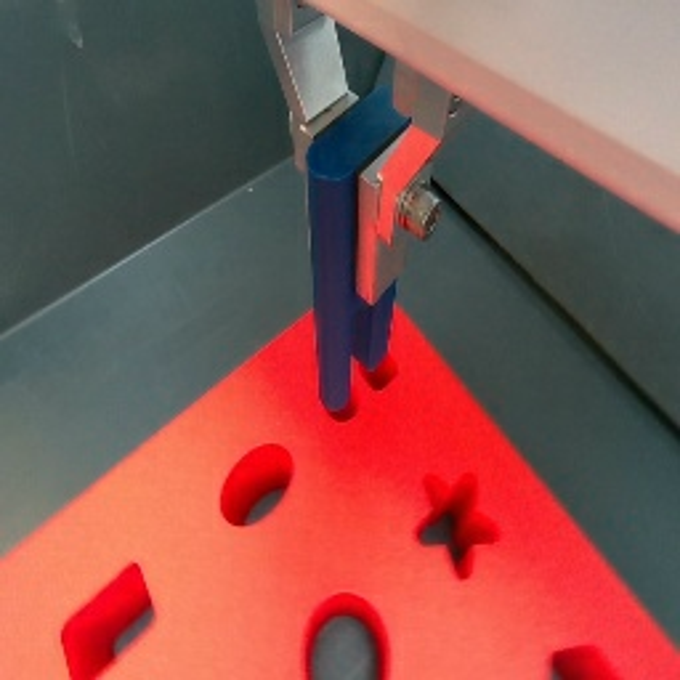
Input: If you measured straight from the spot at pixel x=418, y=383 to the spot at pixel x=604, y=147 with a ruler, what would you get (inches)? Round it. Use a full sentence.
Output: The real-world distance between the spot at pixel x=418, y=383 and the spot at pixel x=604, y=147 is approximately 7in.
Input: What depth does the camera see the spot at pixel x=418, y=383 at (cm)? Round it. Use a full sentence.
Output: The camera is separated from the spot at pixel x=418, y=383 by 22cm.
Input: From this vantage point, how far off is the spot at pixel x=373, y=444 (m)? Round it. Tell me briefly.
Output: The spot at pixel x=373, y=444 sits 0.21m from the camera.
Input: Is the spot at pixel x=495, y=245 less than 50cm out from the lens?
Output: yep
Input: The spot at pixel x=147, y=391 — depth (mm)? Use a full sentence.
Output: Seen from the camera, the spot at pixel x=147, y=391 lies at a depth of 280mm.
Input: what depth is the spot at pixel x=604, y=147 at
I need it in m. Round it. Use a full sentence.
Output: The range from the camera to the spot at pixel x=604, y=147 is 0.06m.
